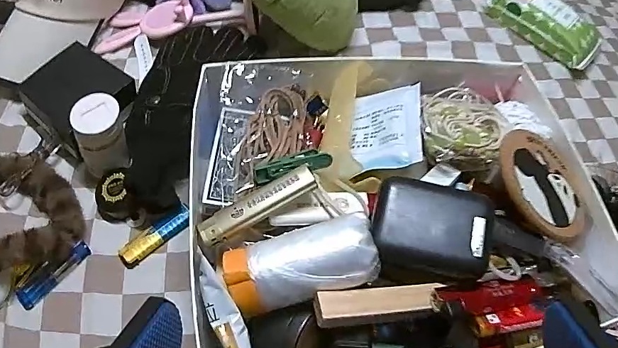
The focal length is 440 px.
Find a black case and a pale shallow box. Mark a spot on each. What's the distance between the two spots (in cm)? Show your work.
Black case: pixel (431, 233), depth: about 26.5 cm
Pale shallow box: pixel (226, 82), depth: about 32.4 cm
Difference across the image: about 18.3 cm
Depth difference = 32.4 - 26.5 = 5.9 cm
Straight-line distance = sqrt(difference across the image^2 + depth difference^2) = sqrt(18.3^2 + 5.9^2) = 19.2 cm
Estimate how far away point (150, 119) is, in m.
0.39
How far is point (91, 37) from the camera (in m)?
0.46
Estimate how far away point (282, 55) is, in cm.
51.4
